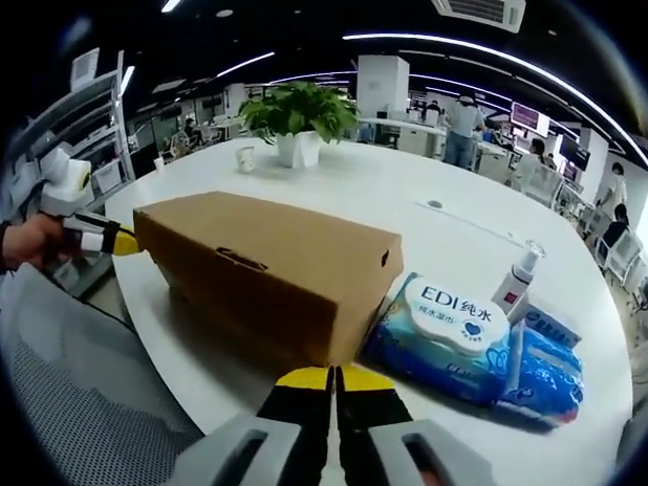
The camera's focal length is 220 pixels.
Q: At what distance from the camera does the point at <351, 120> appear?
A: about 63 centimetres
Q: Okay, how far behind the point at <221, 237> does the small pump bottle at <518, 273> sit?
A: about 2 centimetres
Q: When you look at this photo, can you tell me which of the two, the point at <357, 232> or the point at <287, 271>, is positioned farther away from the camera that took it?
A: the point at <357, 232>
Q: Which one is farther, camera-wise: the point at <490, 313> or the box at <273, 269>?
A: the point at <490, 313>
Q: Now determine: the point at <469, 138> or the point at <498, 326>, which is farther from the camera?
A: the point at <469, 138>
Q: Find the distance between the box at <273, 269> and the point at <469, 138>.
A: about 292 centimetres
Q: Roughly how far is the point at <221, 237> from the small pump bottle at <518, 273> in the actual scene?
A: about 29 centimetres
